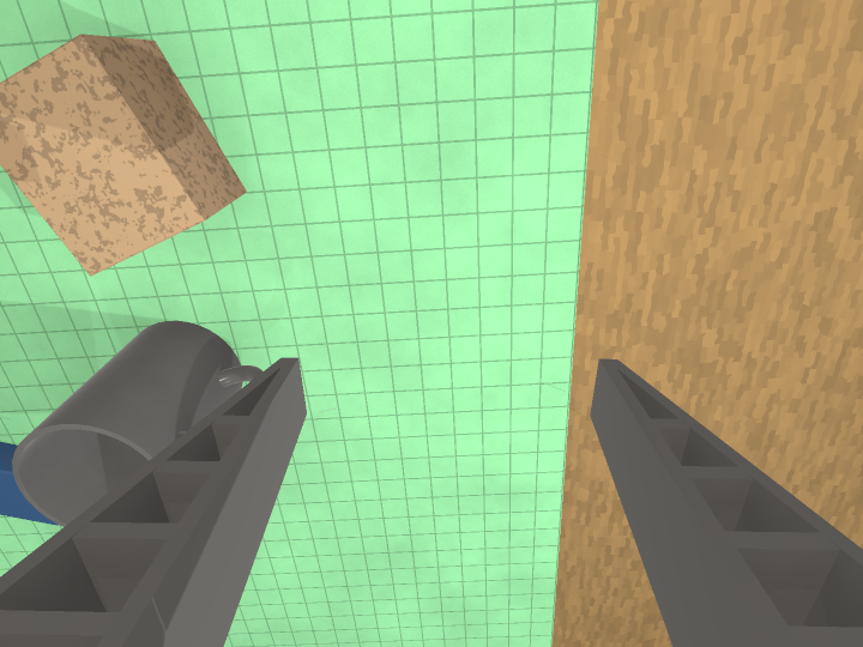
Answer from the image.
How far does the hand need to go straight ahead to be even with the mug (metres)? Leave out the unit.
=> 0.086
Teleop check: in the wrist view, should I jog up or down to line up with the box at (110, 149), and how far (metres)? Leave out the unit. Use signs: + is up.
=> +0.044
As seen by the hand camera, should the hand move up or down to line up on the mug?
=> down
Which direction and how far sideways to align the fingertips with the mug (metres)? Leave out the unit. Use signs: + is right.
=> -0.154
what sideways move puts the gripper in line with the box at (110, 149) (metres)? Leave out the unit. Positive means right.
=> -0.146
You're trying to reach the spot at pixel (380, 546). Move left or right?
=> left
Operator question: how far should I jog the arm left/right and up/down to center on the spot at pixel (372, 489) (metres)? Leave out the unit. Positive means right and up.
=> -0.055, -0.215
